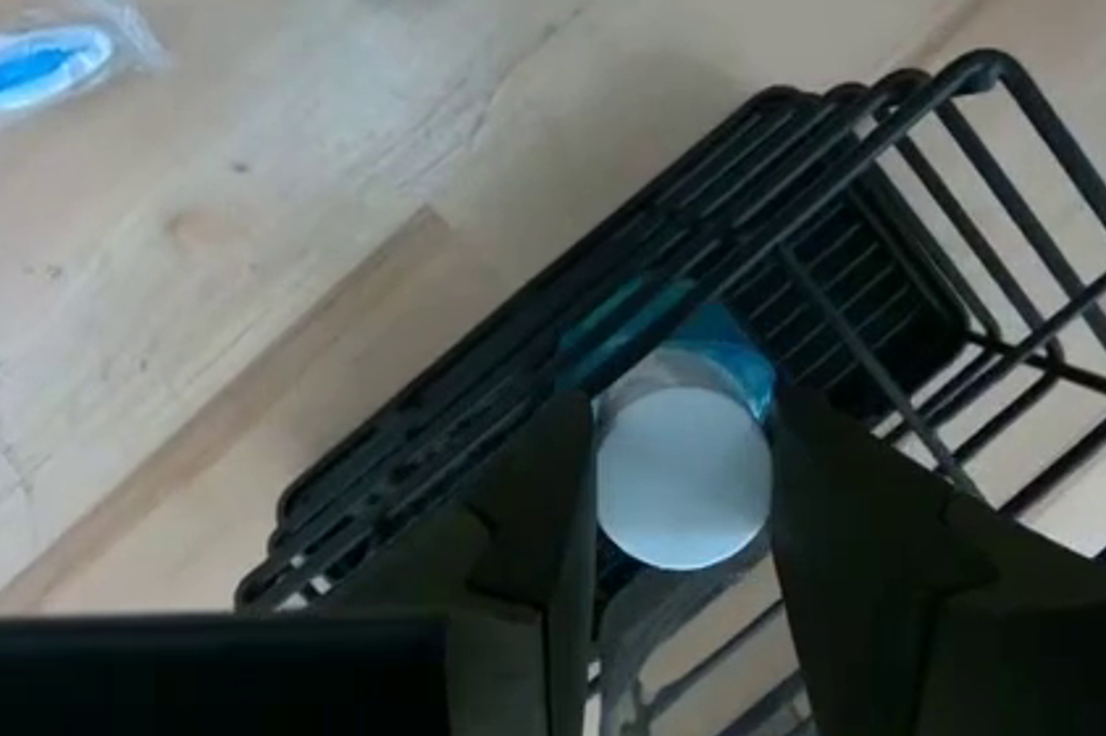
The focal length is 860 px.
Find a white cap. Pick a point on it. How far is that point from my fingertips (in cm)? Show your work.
Where the fingertips would meet: pixel (695, 432), depth ≈ 10.9 cm
White cap: pixel (684, 448), depth ≈ 9.9 cm
Ahead = object depth - fingertip depth = 9.9 - 10.9 = -1.0 cm
Right of the fingertips ≈ -0.2 cm
Down from the fingertips ≈ 0.0 cm
Straight-line distance = sqrt(ahead^2 + right^2 + down^2) = sqrt((-1.0)^2 + (-0.2)^2 + 0.0^2) = 1.0 cm
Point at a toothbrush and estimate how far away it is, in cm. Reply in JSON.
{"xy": [30, 67], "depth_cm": 18.5}
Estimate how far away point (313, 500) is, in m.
0.197
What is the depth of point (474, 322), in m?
0.211
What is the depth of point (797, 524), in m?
0.088
